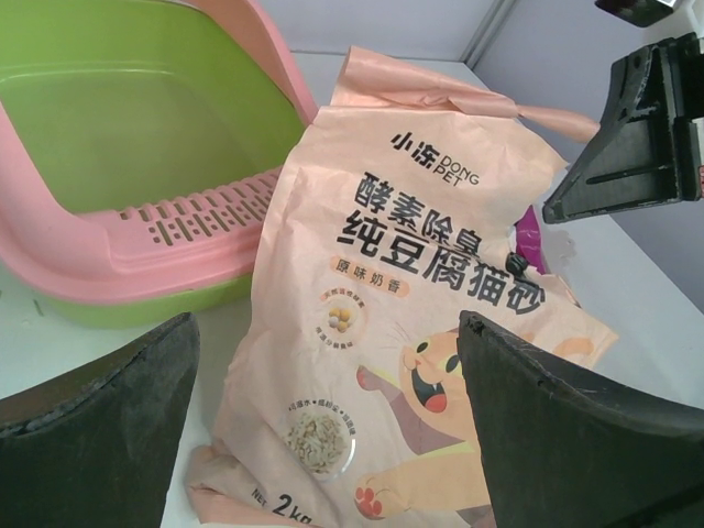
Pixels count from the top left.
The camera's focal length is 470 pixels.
Lateral offset direction of the large rectangular plastic litter box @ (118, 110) relative to the TCP: left or right?
Left.
Should the hand be moved left or right to match up with the bag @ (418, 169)?
Right.
tcp to the bag along the approach axis, how far
I need it in inches.
6.2 inches.
